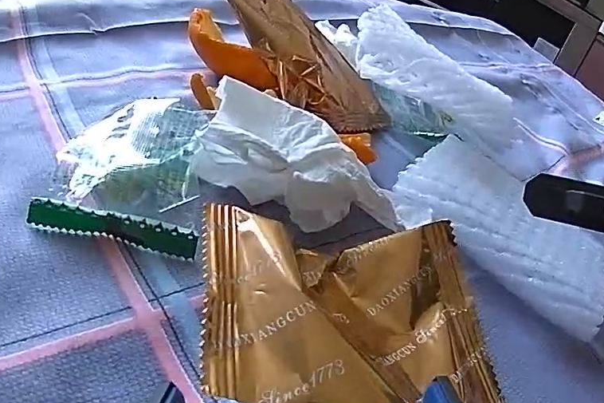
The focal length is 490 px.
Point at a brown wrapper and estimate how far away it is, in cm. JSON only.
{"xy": [300, 50], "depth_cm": 23.1}
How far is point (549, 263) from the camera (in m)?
0.19
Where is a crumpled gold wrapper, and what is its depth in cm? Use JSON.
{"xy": [339, 322], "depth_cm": 13.7}
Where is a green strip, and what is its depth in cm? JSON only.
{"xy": [108, 226], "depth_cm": 15.2}
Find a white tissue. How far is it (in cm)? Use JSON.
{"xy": [284, 154], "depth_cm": 16.7}
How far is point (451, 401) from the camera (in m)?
0.10
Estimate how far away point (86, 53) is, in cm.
23.7
